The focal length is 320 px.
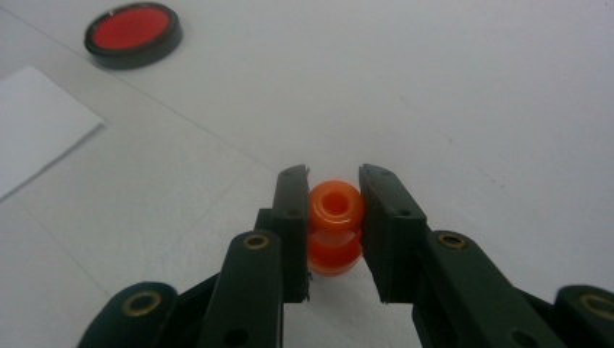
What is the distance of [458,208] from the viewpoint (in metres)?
0.15

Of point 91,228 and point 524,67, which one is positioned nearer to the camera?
point 91,228

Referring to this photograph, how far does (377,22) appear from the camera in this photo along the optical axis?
237 millimetres

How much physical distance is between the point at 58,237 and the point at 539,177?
24.0 centimetres

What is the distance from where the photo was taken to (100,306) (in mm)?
131

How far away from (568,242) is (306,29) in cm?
20.6

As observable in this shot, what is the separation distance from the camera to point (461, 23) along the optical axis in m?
0.23

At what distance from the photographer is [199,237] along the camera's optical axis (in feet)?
0.48

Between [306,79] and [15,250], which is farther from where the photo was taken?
[306,79]

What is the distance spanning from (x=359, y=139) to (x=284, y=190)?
9.7 centimetres

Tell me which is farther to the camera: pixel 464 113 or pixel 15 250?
pixel 464 113

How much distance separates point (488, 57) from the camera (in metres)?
0.21

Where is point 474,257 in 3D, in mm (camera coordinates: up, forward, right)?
(-17, 65, 35)

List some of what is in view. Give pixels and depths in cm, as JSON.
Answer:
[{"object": "orange bead", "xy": [335, 224], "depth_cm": 9.2}]

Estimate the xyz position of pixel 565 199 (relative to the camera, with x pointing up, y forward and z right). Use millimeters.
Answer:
(-12, 151, 126)

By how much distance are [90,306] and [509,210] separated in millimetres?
192

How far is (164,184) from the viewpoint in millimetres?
164

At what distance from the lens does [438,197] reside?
15.4 centimetres
